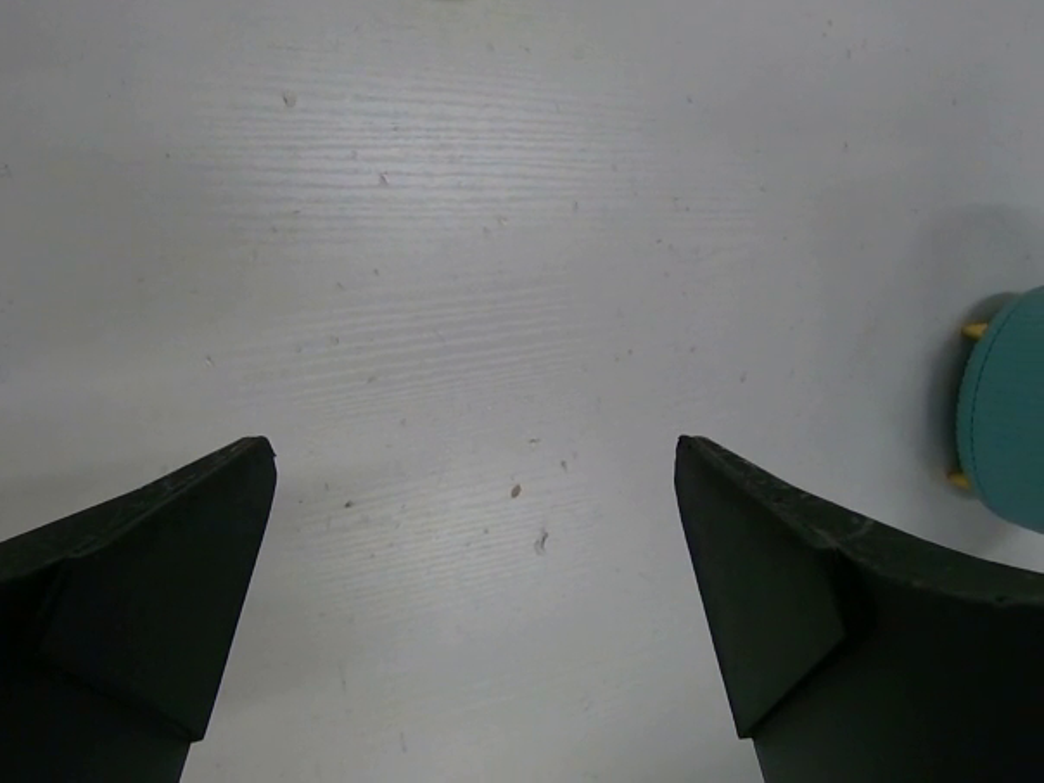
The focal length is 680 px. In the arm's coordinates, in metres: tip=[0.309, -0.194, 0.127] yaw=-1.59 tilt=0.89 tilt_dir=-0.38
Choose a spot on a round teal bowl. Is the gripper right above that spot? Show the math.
Round teal bowl: at (999, 407)
Going straight down, the gripper lands at: (358, 400)
Offset right in the picture ≈ 0.328 m
Offset up in the picture ≈ -0.016 m
Picture right, in the arm's axes = (cos(yaw), sin(yaw)) = (cos(-1.59), sin(-1.59)) = (-0.019, -1.000)
Picture up, in the arm's axes = (-sin(yaw), cos(yaw)) = (1.000, -0.019)
Move = offset right · picture right + offset up · picture up = 0.328 · (-0.019, -1.000) + (-0.016) · (1.000, -0.019) = (-0.022, -0.328) m
Target = tip + move = (0.309, -0.194) + (-0.022, -0.328) = (0.287, -0.522) m
Length of the move = √((-0.022)² + (-0.328)²) = 0.329 m
Lined up (within 0.02 m)? 0.329 ≥ 0.02, so no
